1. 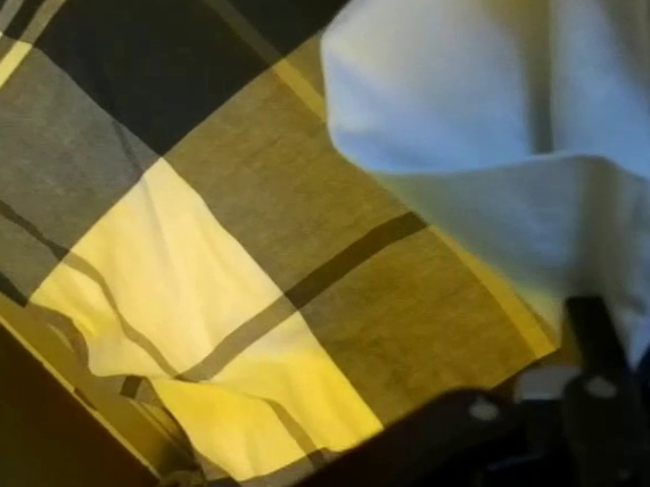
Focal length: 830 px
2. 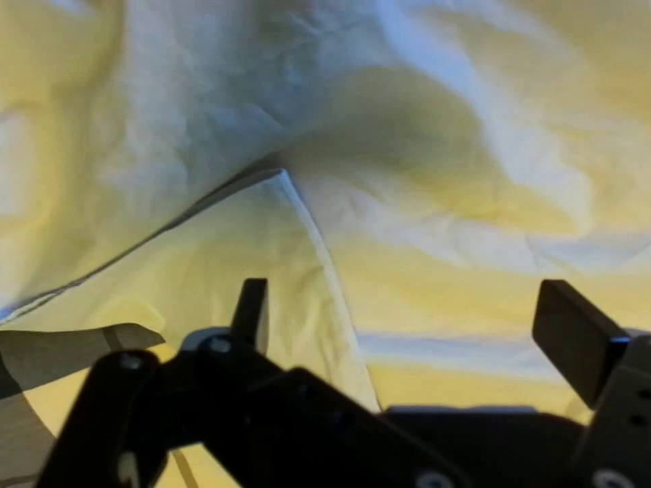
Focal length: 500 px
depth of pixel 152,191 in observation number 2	11 in
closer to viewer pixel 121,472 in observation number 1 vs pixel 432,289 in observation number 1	Pixel 432,289 in observation number 1
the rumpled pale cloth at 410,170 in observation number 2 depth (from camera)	11 in
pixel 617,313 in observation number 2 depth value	12 in
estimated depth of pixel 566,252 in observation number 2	12 in
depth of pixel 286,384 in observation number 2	4 in
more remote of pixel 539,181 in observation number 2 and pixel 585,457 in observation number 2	Pixel 539,181 in observation number 2
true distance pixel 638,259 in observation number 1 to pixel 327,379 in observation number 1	9 in
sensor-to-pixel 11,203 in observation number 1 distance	15 in
